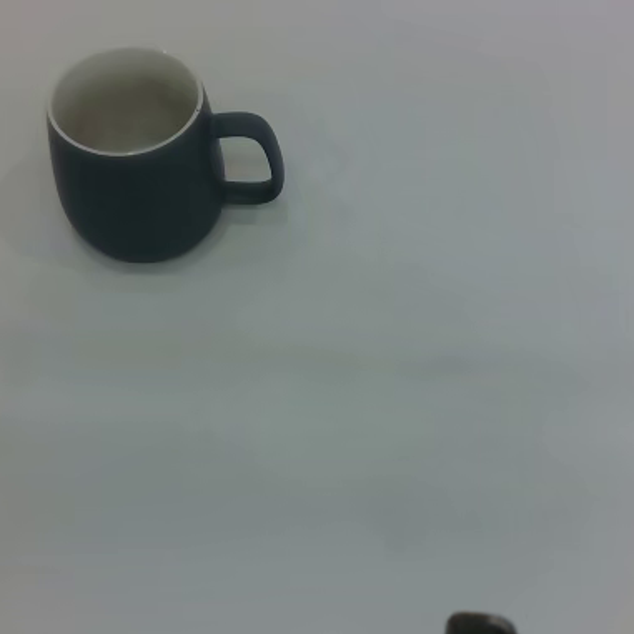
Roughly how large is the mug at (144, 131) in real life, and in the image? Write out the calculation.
Real size ≈ 11.2 cm
Endpoints: (99, 54), (206, 235)
Size in the image = sqrt((206 - 99)^2 + (235 - 54)^2) = 210 px
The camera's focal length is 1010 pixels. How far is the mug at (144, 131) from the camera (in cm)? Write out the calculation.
Depth = focal length * real size / size in the image = 1010 * 11.2 / 210 = 53.9 cm
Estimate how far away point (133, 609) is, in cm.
48.1
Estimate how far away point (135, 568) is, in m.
0.49
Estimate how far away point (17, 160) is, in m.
0.62
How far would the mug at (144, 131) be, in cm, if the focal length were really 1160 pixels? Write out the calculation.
Depth = focal length * real size / size in the image = 1160 * 11.2 / 210 = 61.9 cm
